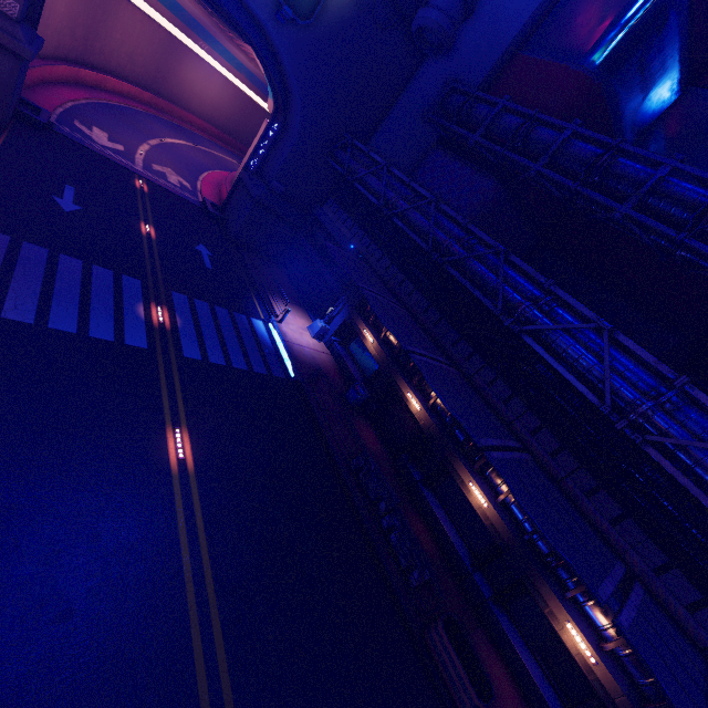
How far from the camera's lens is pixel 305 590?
1006 centimetres

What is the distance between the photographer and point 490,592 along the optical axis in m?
13.6

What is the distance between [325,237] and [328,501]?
18.8 metres

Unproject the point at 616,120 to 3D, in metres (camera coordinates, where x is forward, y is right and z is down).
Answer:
(22.42, 16.64, -14.82)

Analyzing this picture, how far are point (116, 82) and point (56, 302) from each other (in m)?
36.8

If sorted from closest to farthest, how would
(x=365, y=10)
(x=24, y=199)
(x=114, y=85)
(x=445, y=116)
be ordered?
(x=24, y=199) < (x=365, y=10) < (x=445, y=116) < (x=114, y=85)

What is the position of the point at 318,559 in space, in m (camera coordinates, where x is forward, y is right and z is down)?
(11.06, -1.12, 6.41)

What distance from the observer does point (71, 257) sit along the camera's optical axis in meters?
14.0

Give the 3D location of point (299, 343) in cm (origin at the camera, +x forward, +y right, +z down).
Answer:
(2075, -321, -62)

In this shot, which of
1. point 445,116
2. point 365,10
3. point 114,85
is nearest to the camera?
point 365,10

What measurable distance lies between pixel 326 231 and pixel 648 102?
73.0 feet

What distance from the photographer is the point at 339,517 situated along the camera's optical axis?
12.9 meters

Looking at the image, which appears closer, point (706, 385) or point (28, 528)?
point (28, 528)

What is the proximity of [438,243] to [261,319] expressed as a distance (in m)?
10.5

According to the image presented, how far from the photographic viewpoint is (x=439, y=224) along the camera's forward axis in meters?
18.3

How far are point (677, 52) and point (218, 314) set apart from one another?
3043cm

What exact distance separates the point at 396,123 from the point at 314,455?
76.3ft

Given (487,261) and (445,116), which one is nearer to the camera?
(487,261)

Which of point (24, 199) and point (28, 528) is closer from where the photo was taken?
point (28, 528)

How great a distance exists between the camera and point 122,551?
796 centimetres

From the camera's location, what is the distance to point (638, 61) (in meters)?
20.1

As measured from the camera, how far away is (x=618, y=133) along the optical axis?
76.4 ft

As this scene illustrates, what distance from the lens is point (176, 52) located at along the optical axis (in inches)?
1590
